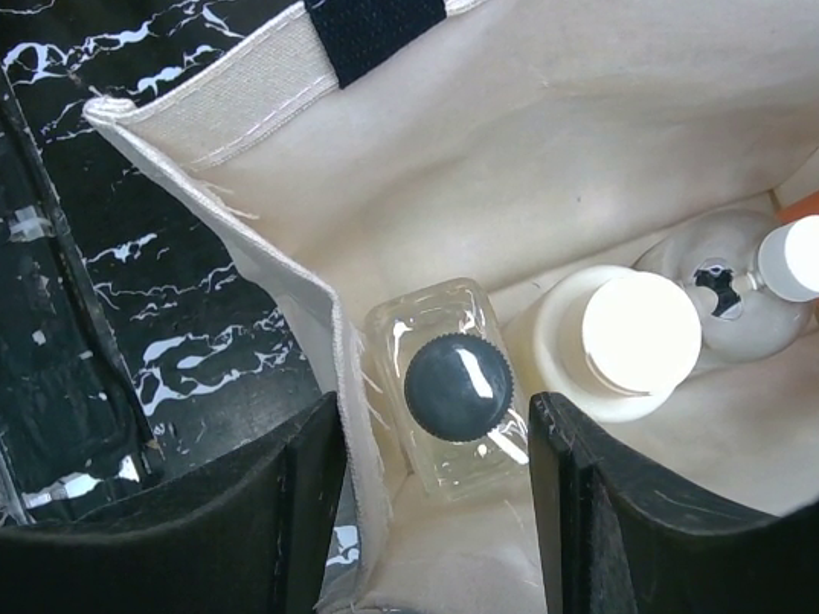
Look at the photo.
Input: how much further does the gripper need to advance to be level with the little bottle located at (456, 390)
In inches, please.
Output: About 1.0 in
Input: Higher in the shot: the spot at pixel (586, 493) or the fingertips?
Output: The fingertips
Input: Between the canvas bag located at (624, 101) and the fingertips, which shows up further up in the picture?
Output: The canvas bag located at (624, 101)
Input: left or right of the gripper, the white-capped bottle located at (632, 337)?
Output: Right
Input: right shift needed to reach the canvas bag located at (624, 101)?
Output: Yes
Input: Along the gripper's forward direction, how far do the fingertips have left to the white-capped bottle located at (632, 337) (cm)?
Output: About 6.0 cm
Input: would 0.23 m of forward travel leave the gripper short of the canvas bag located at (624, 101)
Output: No
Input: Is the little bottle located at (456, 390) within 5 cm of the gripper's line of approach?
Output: Yes
